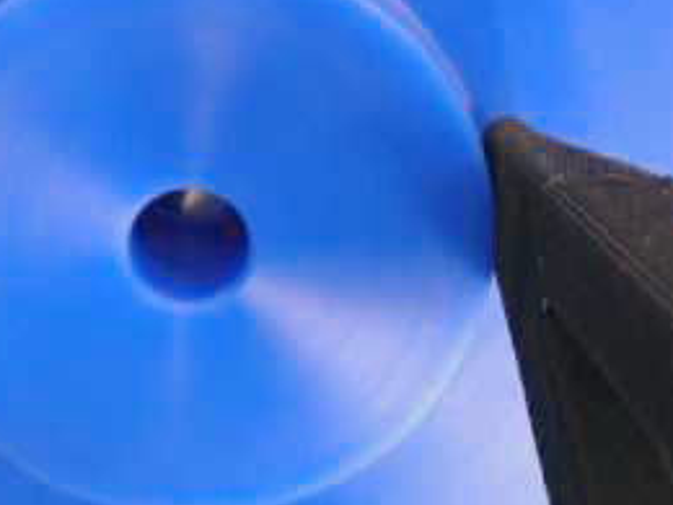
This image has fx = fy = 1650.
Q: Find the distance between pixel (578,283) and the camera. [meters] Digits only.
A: 0.129
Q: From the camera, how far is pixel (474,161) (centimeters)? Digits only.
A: 15.7
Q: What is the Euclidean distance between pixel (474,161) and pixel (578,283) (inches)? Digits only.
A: 1.2
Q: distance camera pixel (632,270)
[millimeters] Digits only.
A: 118
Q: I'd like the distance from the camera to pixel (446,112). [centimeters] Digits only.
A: 16.1
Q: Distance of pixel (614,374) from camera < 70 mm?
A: no
